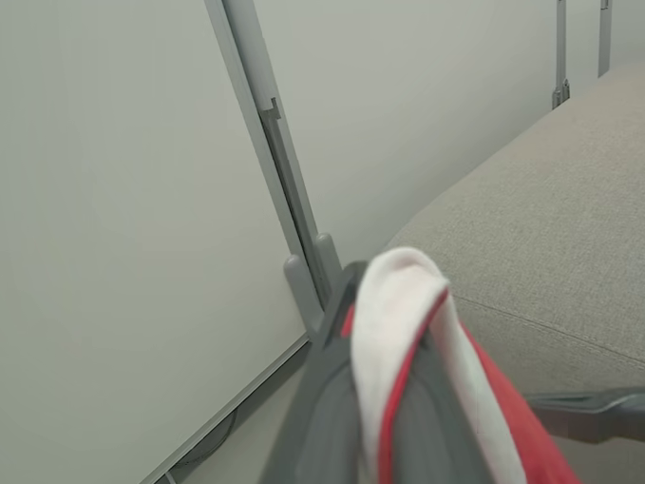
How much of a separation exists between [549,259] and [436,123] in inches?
26.13

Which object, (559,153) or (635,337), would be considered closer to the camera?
(635,337)

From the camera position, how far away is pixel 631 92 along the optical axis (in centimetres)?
75.4

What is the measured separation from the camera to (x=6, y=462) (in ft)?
1.939

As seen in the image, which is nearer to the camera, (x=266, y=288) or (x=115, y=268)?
(x=115, y=268)

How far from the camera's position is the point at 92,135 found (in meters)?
0.589

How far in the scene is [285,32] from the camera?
2.408 feet

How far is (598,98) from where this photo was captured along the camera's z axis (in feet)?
2.594

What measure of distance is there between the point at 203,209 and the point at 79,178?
16.9 cm

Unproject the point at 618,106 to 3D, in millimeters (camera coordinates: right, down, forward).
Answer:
(491, -226, 707)

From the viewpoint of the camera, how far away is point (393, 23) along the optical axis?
0.879 m

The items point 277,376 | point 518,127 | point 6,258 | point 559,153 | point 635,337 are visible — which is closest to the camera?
point 635,337

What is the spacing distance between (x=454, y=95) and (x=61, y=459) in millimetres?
1002

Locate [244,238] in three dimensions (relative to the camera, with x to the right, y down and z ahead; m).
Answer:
(-0.121, -0.006, 0.767)

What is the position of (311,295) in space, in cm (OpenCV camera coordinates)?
(-1.8, 10.1, 88.7)

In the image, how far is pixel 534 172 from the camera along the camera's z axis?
600 millimetres

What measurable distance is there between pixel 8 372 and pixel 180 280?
22.5 centimetres

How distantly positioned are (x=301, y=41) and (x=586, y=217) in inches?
20.40

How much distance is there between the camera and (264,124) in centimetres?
75.2

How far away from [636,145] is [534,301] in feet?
1.085

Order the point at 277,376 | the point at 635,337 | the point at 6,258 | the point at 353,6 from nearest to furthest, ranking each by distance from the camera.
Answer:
the point at 635,337, the point at 6,258, the point at 353,6, the point at 277,376

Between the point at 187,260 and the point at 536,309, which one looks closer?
the point at 536,309

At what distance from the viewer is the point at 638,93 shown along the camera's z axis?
0.732 m
